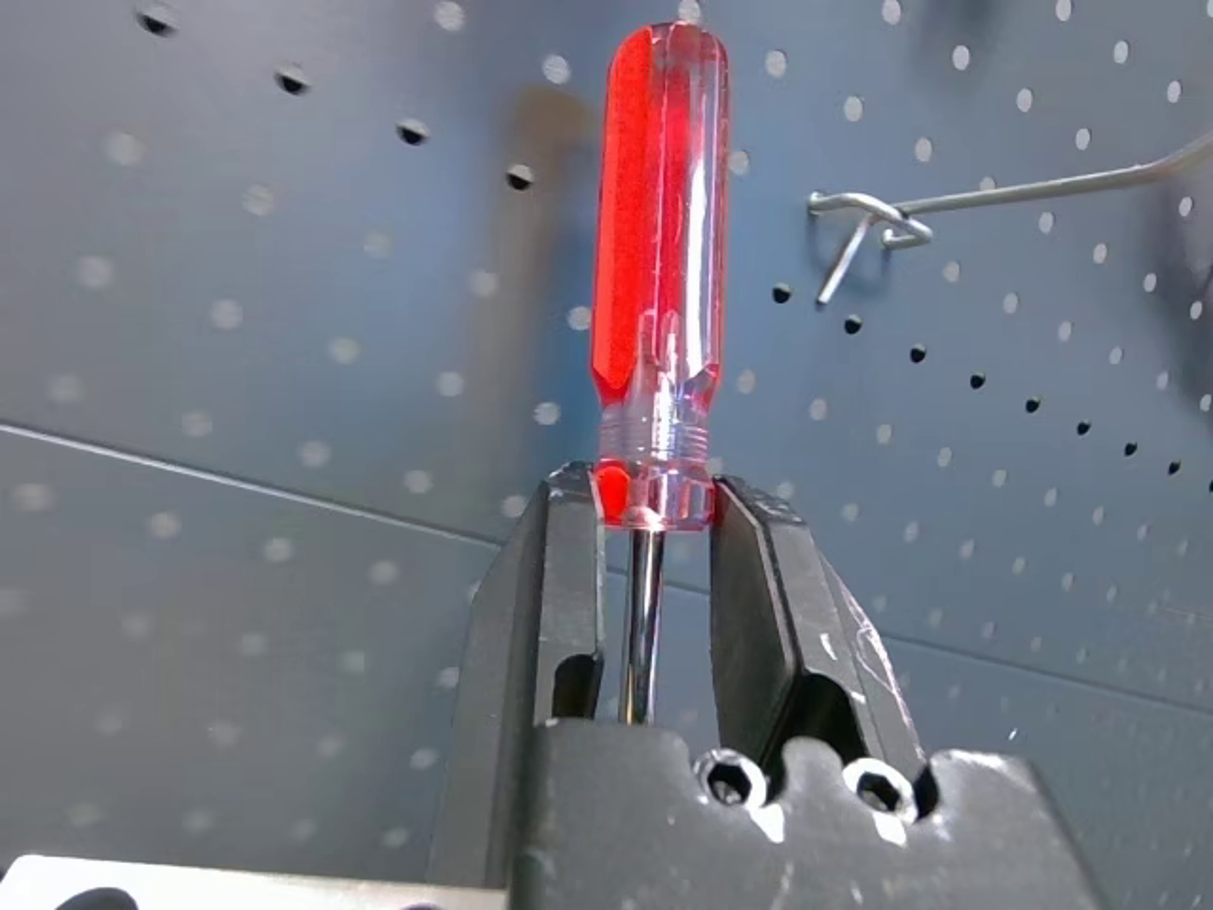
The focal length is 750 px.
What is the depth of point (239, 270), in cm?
16.0
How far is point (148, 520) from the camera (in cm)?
16.6
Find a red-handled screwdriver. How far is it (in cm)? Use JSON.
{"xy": [658, 266], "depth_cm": 14.5}
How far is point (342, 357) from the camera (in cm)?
17.1
